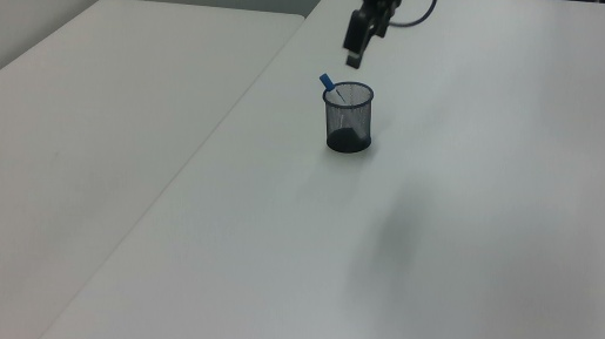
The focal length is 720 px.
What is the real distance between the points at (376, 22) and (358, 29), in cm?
3.7
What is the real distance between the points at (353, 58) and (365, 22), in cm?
7.7
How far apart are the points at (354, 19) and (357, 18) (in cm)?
0.5
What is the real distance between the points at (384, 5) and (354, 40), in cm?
6.4
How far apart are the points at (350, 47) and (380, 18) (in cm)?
5.8
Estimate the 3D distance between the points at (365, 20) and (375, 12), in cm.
2.9
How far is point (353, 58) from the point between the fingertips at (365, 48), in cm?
6.1
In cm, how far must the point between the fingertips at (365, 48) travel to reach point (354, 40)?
7.6
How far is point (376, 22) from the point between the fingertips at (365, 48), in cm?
8.3
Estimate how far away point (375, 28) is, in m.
1.00
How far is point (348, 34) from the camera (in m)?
0.98
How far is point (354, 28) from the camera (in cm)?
97.6
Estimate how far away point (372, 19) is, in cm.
99.2
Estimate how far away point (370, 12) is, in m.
0.98
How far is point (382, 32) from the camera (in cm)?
109.8
